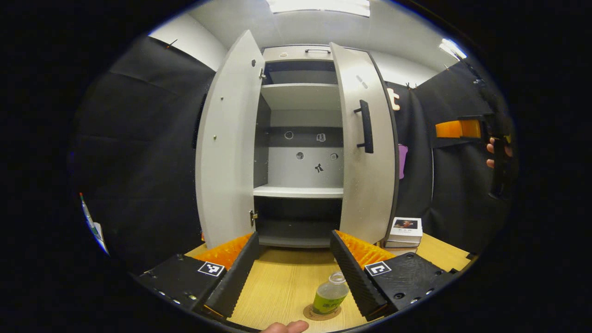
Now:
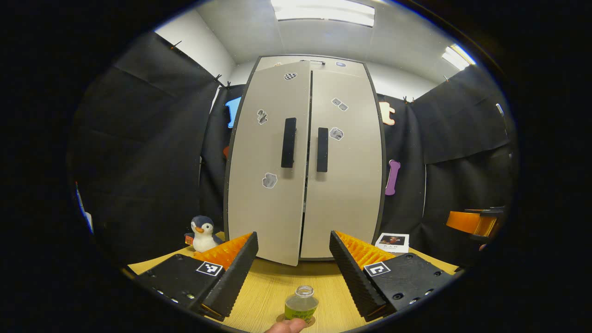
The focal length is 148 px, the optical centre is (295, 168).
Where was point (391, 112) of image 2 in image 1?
[395, 97]
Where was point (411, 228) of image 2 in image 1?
[422, 212]
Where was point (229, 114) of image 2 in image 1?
hidden
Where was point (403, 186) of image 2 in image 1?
[411, 170]
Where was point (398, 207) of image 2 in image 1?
[408, 191]
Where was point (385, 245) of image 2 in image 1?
[400, 229]
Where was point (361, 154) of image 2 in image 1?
hidden
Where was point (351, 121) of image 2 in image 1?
hidden
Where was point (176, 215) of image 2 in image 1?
[189, 213]
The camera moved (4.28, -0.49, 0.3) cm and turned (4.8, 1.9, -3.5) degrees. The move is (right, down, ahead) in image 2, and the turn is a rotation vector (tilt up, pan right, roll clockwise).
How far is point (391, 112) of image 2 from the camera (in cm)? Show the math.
Match in image 1: (395, 97)
Lens distortion: too large to triangulate
Depth by eye ~ 98.5 cm
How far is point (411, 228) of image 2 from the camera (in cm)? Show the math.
Match in image 1: (422, 212)
Lens distortion: too large to triangulate
Depth by eye ~ 90.8 cm
